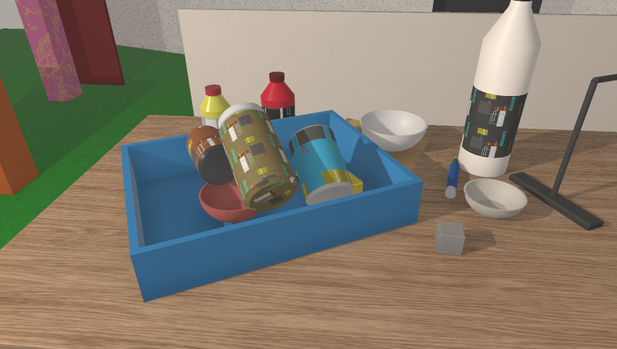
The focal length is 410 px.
the marker at 452,179 range from camera (centimeters) = 71
which farther the bottle at 500,91 vs the bowl at 393,126 = bowl
depth of the can at 319,164 (centimeters) = 59
depth of the spot at pixel 209,87 (centimeters) = 79
depth of the spot at pixel 310,272 (centimeters) = 55
the spot at pixel 513,64 z-depth (centimeters) = 65
distance the can at 319,164 to the spot at pixel 134,342 (centimeters) = 32
